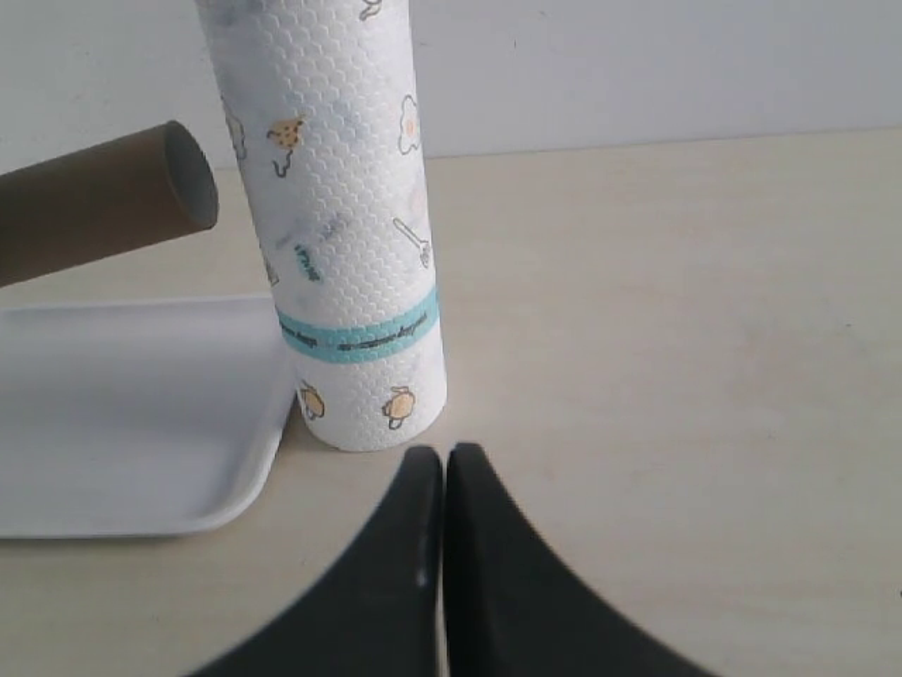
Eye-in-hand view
Robot self-check: advance 30 cm in gripper direction; still short of the paper towel roll @ [314, 74]?
No.
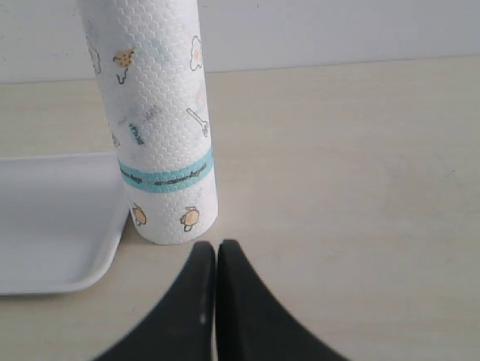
Robot self-check: advance 40 cm in gripper direction; still short of the paper towel roll @ [140, 23]?
No.
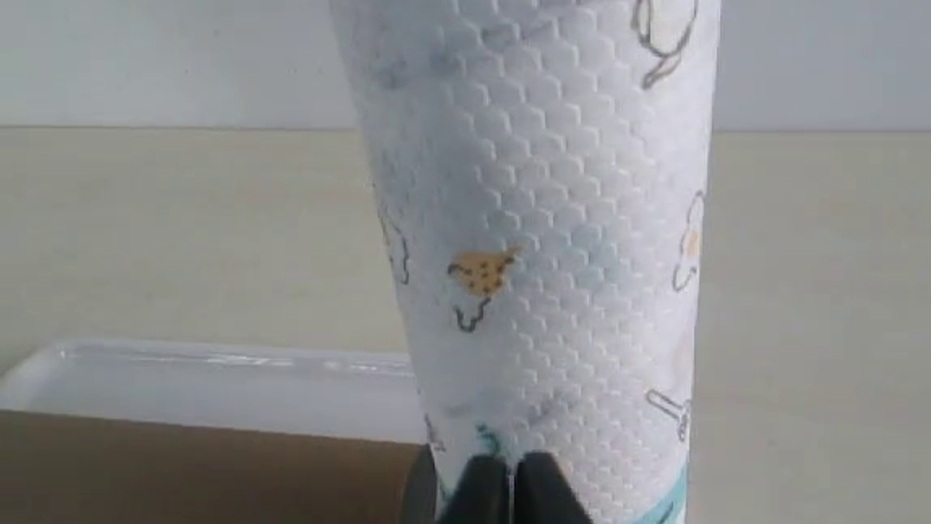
Robot self-check: advance 3.1 cm in gripper direction; still short of the paper towel roll @ [531, 80]?
Yes.
